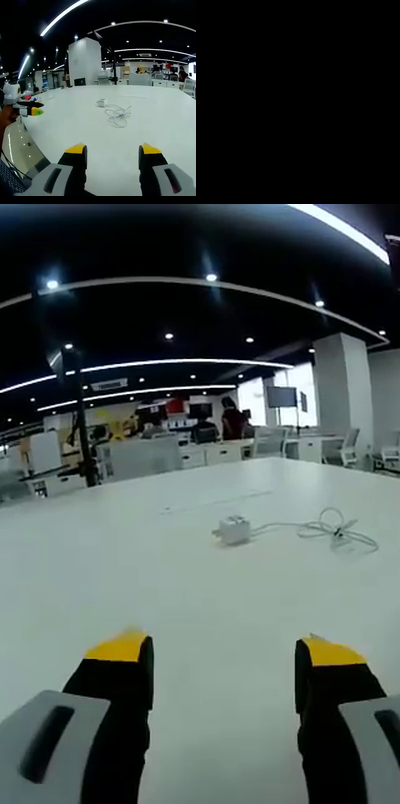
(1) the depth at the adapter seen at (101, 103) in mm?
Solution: Approximately 452 millimeters
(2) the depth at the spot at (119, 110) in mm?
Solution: Approximately 380 millimeters
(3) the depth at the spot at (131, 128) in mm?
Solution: Approximately 243 millimeters
